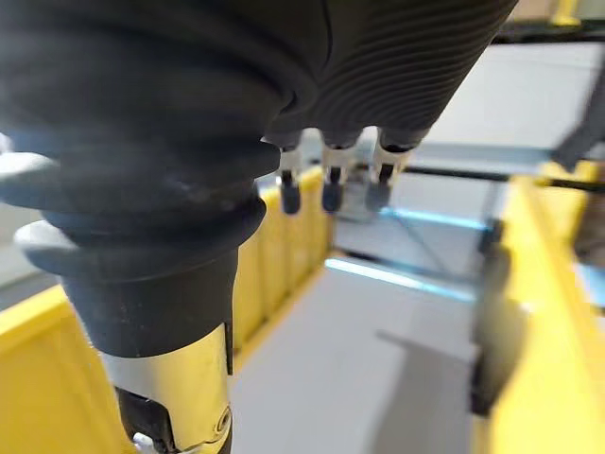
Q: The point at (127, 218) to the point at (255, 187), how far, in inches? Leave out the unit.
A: 1.4
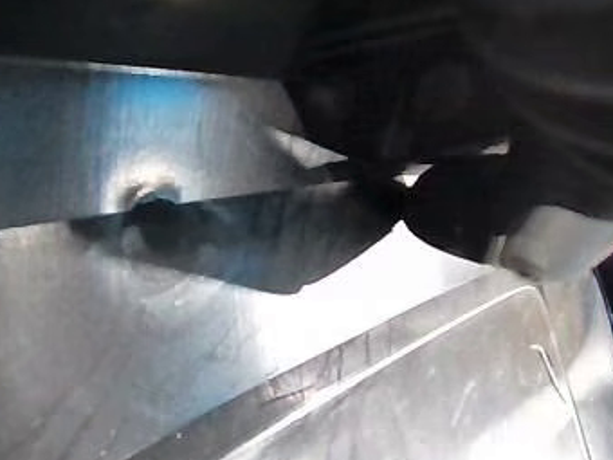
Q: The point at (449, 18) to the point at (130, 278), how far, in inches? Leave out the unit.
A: 2.7
